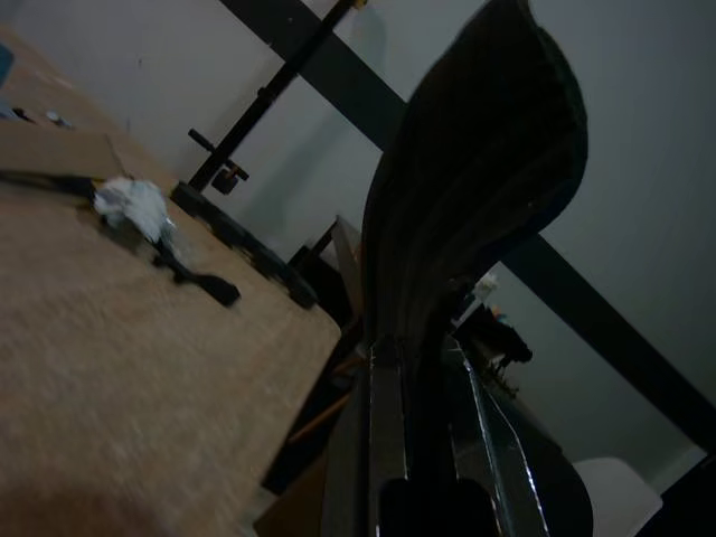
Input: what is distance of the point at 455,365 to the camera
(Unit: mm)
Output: 82mm.
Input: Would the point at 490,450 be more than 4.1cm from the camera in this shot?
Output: Yes.
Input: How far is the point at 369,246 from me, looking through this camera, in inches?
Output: 4.6in.
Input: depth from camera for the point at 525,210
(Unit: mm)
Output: 73mm.
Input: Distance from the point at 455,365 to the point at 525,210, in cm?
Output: 3.0cm.
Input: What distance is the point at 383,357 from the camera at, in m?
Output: 0.086m.
